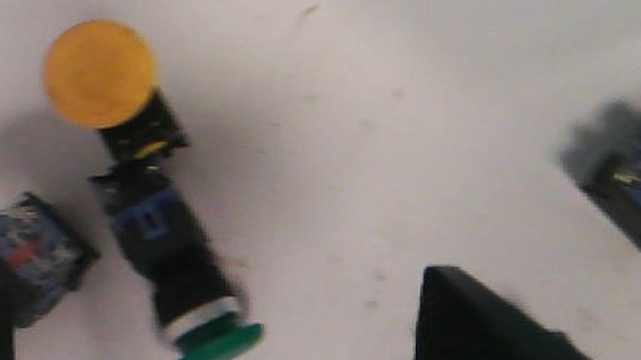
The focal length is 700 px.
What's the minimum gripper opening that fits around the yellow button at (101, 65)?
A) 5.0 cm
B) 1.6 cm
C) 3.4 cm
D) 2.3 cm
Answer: C
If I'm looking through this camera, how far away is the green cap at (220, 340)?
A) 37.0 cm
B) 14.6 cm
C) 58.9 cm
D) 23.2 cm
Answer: D
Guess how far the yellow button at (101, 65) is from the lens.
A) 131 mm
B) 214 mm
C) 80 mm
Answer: B
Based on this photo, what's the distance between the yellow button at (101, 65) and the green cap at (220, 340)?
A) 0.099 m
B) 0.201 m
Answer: A
